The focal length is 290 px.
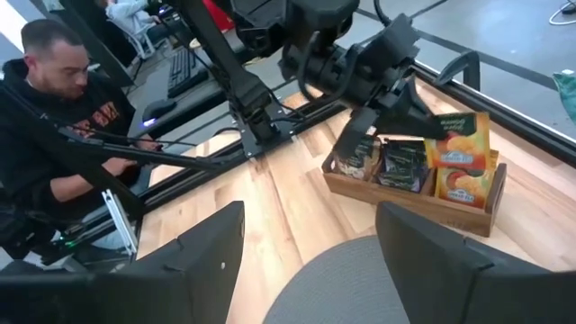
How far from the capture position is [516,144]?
0.441m

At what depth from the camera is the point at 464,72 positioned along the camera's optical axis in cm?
58.5

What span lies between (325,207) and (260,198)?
0.143 m

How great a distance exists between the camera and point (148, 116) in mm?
931

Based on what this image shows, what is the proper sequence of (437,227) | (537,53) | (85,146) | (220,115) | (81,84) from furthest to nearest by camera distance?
1. (537,53)
2. (81,84)
3. (220,115)
4. (85,146)
5. (437,227)

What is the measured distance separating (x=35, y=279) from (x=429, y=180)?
0.430 meters

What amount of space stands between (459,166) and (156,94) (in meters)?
1.001

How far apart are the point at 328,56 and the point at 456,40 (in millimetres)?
2395

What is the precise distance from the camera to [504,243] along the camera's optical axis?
1.161 feet

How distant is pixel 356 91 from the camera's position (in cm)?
32.4

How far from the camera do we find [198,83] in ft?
3.258

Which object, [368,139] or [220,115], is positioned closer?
[368,139]

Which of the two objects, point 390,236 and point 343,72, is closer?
point 390,236

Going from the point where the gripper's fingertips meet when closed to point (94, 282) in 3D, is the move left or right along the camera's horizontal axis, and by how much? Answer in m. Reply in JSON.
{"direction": "left", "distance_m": 0.033}

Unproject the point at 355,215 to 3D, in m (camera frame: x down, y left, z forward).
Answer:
(0.083, -0.113, 0.468)

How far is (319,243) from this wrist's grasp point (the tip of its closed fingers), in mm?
368

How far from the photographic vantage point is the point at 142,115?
946 millimetres

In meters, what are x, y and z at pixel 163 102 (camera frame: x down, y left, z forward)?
(-0.200, 0.396, 0.942)

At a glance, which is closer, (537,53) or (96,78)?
(96,78)

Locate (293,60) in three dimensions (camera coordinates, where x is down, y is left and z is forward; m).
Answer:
(-0.124, -0.010, 0.351)

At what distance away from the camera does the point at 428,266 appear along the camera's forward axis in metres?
0.075

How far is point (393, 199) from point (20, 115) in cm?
64.3

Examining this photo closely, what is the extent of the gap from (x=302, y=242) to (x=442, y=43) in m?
2.383

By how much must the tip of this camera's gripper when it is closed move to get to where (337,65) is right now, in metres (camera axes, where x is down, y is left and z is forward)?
(-0.128, -0.048, 0.215)

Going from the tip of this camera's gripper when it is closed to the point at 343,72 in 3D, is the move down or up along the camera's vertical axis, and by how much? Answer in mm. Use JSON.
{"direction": "up", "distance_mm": 120}

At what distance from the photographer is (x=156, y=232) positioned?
2.104 ft

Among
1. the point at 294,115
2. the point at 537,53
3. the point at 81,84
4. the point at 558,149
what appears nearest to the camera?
the point at 558,149
